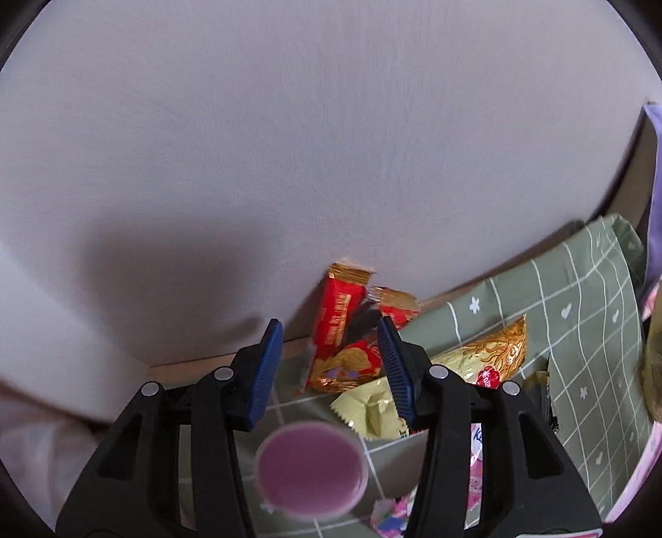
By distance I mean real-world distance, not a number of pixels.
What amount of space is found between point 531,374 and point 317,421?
17.6 centimetres

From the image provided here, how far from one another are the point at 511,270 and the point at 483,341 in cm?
7.8

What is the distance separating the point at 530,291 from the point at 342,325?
0.567 feet

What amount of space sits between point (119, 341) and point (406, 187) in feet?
0.569

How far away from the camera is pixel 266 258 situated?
0.313ft

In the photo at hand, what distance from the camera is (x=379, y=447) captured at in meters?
0.129

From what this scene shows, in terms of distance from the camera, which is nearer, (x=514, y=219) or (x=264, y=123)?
(x=264, y=123)

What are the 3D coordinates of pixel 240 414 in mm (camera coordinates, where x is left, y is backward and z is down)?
(25, -61, 43)

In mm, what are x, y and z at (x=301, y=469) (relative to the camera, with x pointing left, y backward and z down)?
(11, -80, 85)

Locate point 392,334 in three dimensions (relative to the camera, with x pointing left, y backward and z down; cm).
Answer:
(-2.7, -10.0, 2.9)

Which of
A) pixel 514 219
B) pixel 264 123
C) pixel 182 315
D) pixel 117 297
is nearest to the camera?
pixel 264 123

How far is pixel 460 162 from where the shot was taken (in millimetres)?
84

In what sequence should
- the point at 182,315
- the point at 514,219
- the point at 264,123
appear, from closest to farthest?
the point at 264,123, the point at 182,315, the point at 514,219

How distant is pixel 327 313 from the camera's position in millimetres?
130

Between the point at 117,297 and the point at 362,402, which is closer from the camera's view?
the point at 117,297

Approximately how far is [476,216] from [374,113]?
3.44 inches

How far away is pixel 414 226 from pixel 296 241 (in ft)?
0.173

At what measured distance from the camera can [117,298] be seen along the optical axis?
0.273 feet

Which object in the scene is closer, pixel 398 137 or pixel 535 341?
pixel 398 137

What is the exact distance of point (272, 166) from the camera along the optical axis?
6.6 cm

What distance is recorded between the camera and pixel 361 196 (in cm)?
8.5

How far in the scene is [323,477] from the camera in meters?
0.077

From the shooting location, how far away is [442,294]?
0.189 metres
